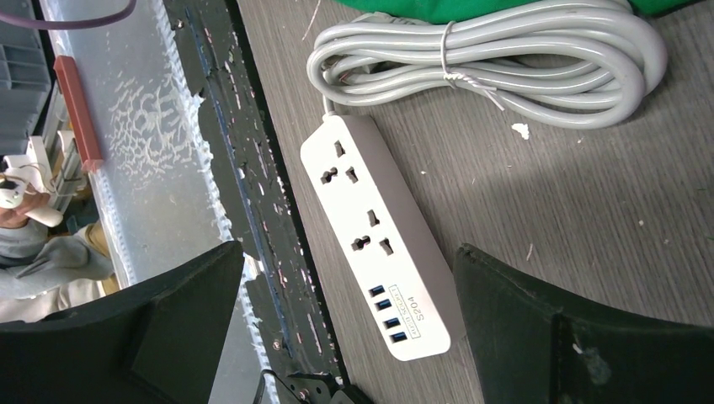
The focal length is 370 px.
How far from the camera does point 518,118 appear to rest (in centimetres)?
18.7

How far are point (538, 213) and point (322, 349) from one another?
0.22 m

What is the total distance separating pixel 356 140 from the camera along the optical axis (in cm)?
22.5

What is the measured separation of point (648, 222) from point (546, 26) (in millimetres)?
97

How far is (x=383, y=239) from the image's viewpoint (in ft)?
0.72

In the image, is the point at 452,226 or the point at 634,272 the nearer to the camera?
the point at 634,272

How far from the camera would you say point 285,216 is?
329mm

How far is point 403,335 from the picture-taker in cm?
22.4

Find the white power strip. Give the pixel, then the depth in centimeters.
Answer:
(379, 244), 22.3 centimeters

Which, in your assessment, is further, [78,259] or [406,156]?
[78,259]

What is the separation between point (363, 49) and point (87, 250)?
105.2 centimetres

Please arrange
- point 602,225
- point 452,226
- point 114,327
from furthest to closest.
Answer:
point 452,226 > point 602,225 > point 114,327

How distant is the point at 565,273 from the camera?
0.605ft

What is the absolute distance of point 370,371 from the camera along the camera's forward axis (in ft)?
0.95

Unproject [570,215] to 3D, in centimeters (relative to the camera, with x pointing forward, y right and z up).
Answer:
(17.8, 10.8, -0.4)

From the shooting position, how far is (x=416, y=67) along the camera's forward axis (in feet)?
0.65

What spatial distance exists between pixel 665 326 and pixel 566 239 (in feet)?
0.42

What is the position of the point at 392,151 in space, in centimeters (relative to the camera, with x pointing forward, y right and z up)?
(24.2, 2.7, 3.7)
